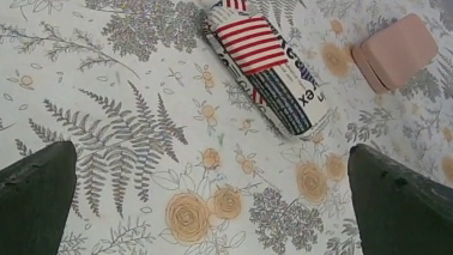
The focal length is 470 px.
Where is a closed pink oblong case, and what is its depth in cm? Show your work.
Location: (396, 52)
Edge pixels: (381, 30), (412, 78)
Apparent size = sqrt((412 - 381)^2 + (78 - 30)^2) = 57 px
True size ≈ 7.2 cm
Distance = focal length * true size / apparent size = 470 * 7.2 / 57 = 59.4 cm
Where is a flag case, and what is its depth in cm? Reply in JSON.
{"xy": [264, 64], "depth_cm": 43.3}
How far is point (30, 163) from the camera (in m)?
0.121
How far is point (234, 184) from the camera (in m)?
0.403
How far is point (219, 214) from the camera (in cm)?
38.3
